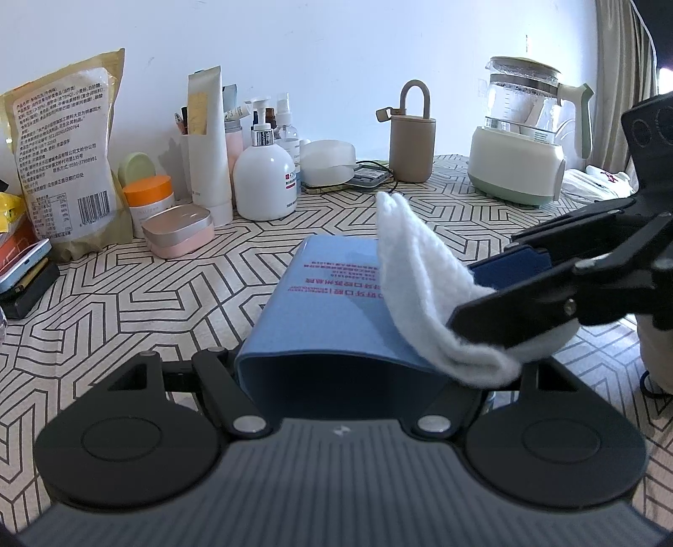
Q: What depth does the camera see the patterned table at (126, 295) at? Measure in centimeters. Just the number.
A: 22.9
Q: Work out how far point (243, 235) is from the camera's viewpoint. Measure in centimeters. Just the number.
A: 32.6
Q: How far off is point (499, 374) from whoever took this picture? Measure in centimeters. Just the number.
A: 7.9
